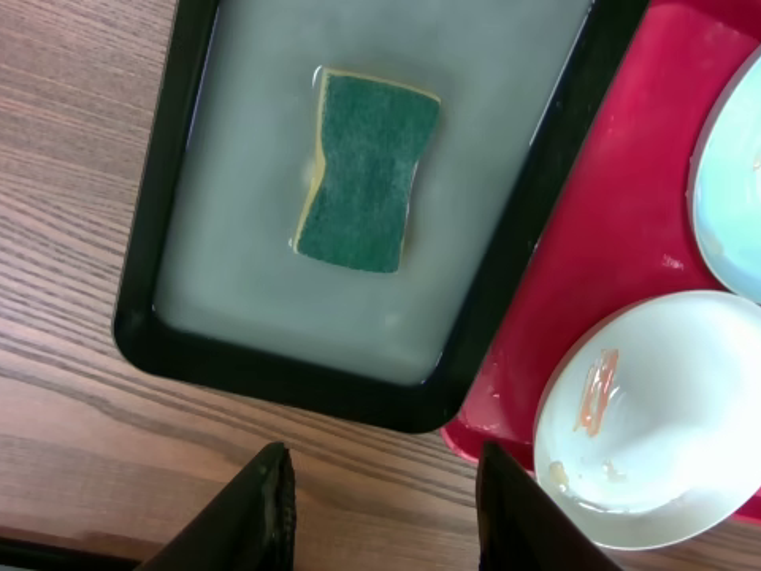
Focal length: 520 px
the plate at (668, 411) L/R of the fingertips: Right
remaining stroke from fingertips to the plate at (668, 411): 8.1 in
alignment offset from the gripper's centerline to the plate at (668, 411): Right by 7.6 in, down by 6.2 in
